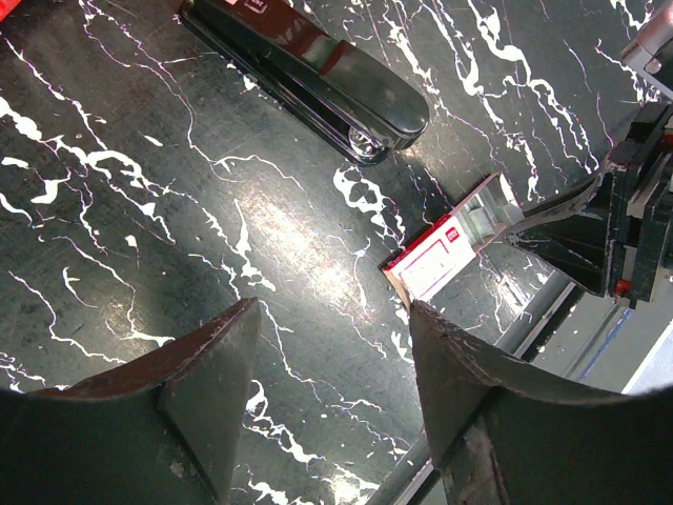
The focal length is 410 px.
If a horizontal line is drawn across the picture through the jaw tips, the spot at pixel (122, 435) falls below it.
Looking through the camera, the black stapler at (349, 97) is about 214 mm away.
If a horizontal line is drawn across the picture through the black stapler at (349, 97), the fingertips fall below it.
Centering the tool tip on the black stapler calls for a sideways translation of 7 mm to the right.
